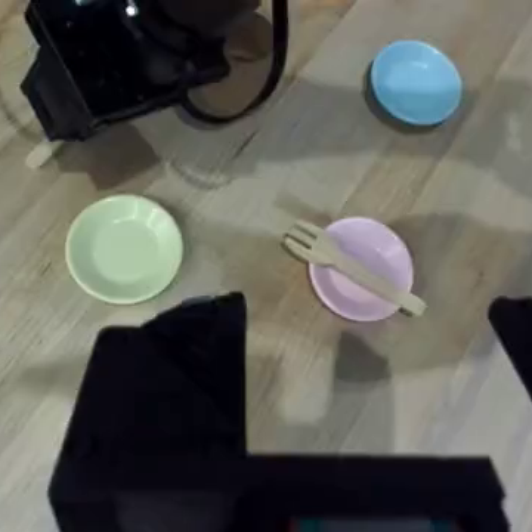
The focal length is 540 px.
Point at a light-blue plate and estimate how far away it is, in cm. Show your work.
Location: (415, 74)
Edge pixels: (383, 49), (448, 115)
Apparent span = sqrt((448 - 383)^2 + (115 - 49)^2) = 93 px
Physical span ≈ 7.8 cm
Distance from the camera = focal length * physical span / apparent span = 540 * 7.8 / 93 = 45.3 cm
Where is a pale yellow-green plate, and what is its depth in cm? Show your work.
Location: (123, 243)
Edge pixels: (65, 249), (182, 249)
Apparent span = 182 - 65 = 117 px
Physical span ≈ 7.9 cm
Distance from the camera = focal length * physical span / apparent span = 540 * 7.9 / 117 = 36.5 cm
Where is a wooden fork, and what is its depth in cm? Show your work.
Location: (309, 244)
Edge pixels: (288, 232), (424, 303)
Apparent span = sqrt((424 - 288)^2 + (303 - 232)^2) = 153 px
Physical span ≈ 11.1 cm
Distance from the camera = focal length * physical span / apparent span = 540 * 11.1 / 153 = 39.2 cm
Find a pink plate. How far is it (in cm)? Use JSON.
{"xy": [365, 238], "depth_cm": 40.6}
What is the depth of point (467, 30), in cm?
48.3
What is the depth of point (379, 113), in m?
0.446
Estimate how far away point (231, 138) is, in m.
0.420
